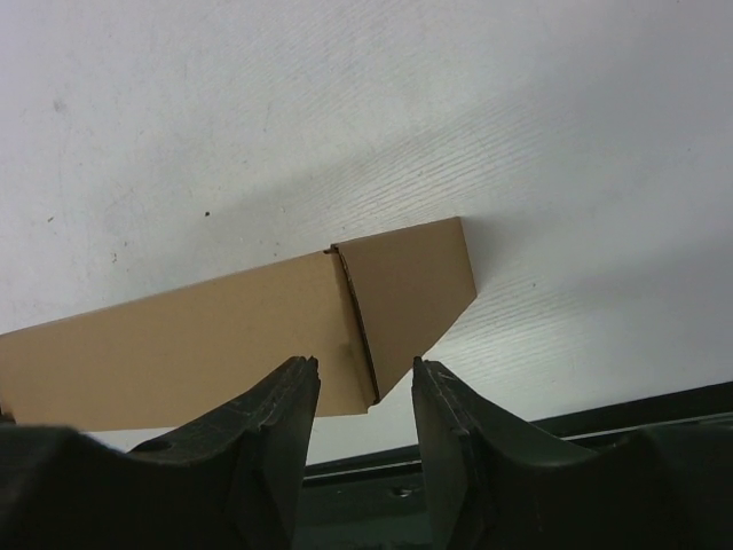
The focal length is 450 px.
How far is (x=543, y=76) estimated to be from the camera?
0.28 m

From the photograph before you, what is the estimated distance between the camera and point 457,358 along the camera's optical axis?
34.7 centimetres

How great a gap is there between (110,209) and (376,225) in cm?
30.9

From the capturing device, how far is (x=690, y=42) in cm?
25.1

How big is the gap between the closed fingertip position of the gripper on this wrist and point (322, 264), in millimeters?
27

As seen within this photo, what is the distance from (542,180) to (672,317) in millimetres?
119

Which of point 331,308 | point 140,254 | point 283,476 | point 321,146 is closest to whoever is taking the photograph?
point 283,476

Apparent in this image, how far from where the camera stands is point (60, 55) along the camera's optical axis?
1.519 feet

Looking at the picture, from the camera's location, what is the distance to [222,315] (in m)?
0.18

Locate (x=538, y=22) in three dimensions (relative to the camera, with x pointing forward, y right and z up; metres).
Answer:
(0.279, 0.109, 0.157)

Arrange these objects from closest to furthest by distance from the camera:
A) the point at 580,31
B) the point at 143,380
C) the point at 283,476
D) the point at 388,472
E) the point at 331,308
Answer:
the point at 283,476 → the point at 331,308 → the point at 143,380 → the point at 580,31 → the point at 388,472

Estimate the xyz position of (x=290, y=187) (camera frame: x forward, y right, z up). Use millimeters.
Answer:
(379, -62, 72)

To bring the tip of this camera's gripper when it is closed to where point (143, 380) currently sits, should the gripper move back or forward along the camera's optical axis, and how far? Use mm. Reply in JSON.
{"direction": "forward", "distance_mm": 70}

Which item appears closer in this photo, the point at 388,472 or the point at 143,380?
the point at 143,380

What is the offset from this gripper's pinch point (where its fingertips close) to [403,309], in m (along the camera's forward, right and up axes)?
(0.049, 0.020, 0.003)

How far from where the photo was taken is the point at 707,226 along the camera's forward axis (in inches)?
10.39

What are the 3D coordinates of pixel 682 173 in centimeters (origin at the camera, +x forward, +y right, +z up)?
(26.4, 18.8, 5.9)

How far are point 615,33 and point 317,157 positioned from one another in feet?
0.71

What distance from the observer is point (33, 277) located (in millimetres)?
565

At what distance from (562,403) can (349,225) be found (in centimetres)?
20.7

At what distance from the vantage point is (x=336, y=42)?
337mm

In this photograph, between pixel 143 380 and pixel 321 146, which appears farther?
pixel 321 146

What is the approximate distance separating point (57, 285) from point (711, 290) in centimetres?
64.7

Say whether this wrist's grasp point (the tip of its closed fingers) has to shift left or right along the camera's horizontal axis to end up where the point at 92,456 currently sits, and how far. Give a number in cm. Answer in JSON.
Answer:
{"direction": "left", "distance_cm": 1.8}

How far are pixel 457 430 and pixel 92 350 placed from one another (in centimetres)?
22.5

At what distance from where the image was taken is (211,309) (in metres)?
0.19

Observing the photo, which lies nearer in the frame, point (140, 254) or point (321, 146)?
point (321, 146)
